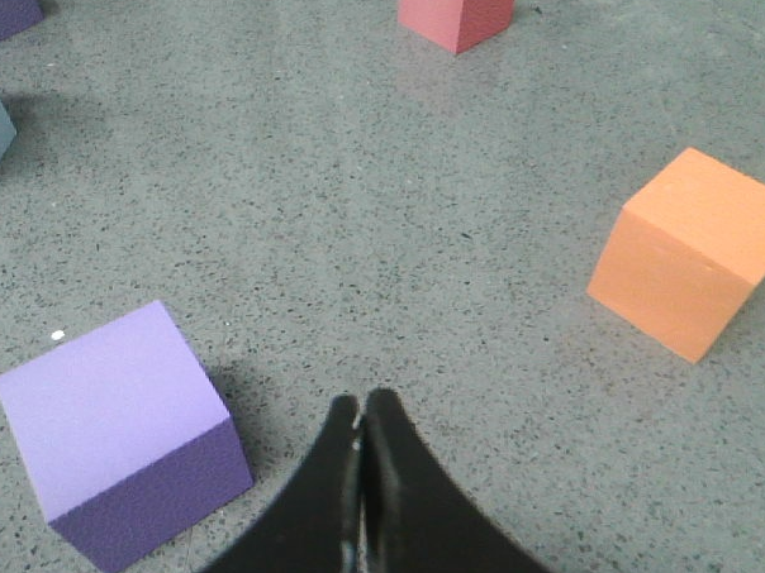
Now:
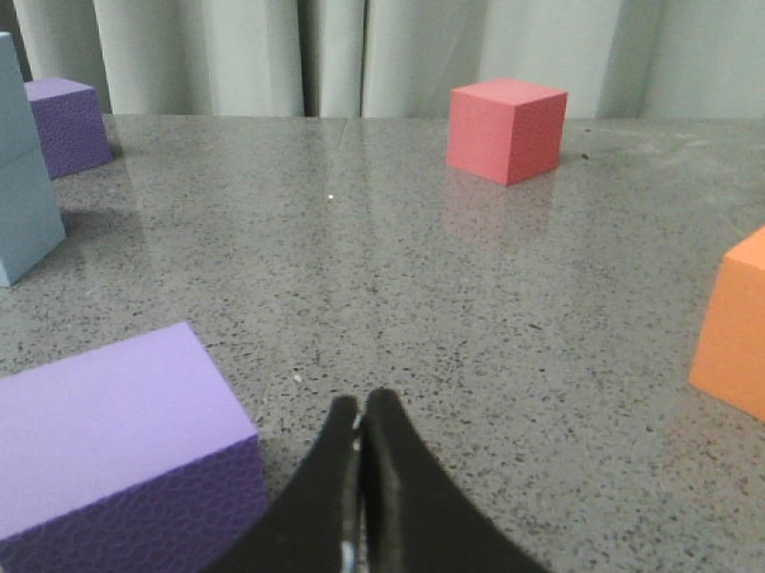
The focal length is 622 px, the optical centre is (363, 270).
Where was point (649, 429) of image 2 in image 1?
[545, 338]
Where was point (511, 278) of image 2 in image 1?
[449, 179]
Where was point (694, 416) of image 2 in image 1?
[584, 325]
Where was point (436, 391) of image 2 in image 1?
[377, 308]
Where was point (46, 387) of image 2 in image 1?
[54, 375]
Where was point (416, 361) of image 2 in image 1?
[361, 276]
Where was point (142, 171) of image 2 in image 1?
[78, 34]
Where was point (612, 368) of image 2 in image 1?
[525, 279]
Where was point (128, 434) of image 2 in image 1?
[130, 420]
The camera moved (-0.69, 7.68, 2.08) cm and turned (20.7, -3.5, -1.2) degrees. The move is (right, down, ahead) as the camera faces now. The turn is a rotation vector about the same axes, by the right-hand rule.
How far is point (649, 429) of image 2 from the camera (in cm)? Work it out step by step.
Match in image 1: (545, 338)
Lens distortion: small
Without the rotation = (545, 338) rotated by (-20.7, 3.5, 1.2) degrees = (608, 596)
Shift in y = 596 - 429 = 167 px
Pixels from centre = 596 - 270 = 326 px
Depth = (focal length * move down - pixels from centre * move ahead) / shift = (622 * 7.68 - 326 * 2.08) / 167 = (4776.96 - 678.08) / 167 = 4098.88 / 167 = 24.5 cm
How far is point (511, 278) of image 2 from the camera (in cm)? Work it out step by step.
Match in image 1: (449, 179)
Lens distortion: small
Without the rotation = (449, 179) rotated by (-20.7, 3.5, 1.2) degrees = (489, 409)
Shift in y = 409 - 278 = 131 px
Pixels from centre = 409 - 270 = 139 px
Depth = (focal length * move down - pixels from centre * move ahead) / shift = (622 * 7.68 - 139 * 2.08) / 131 = (4776.96 - 289.12) / 131 = 4487.84 / 131 = 34.3 cm
